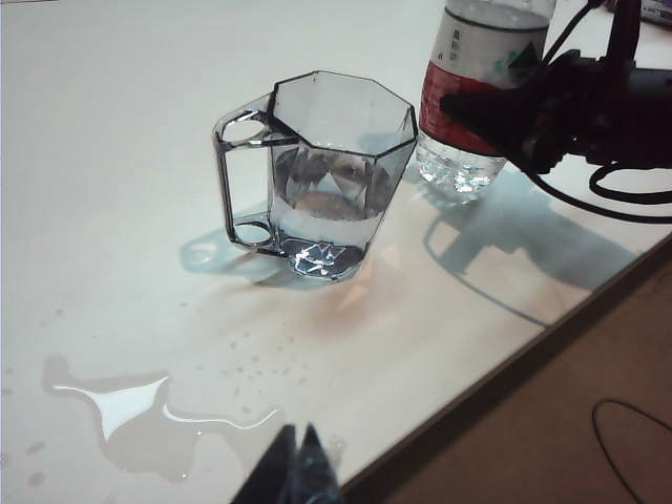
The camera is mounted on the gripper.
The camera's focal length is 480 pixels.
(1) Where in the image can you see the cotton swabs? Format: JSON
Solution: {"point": null}
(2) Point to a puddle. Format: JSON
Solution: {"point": [142, 419]}
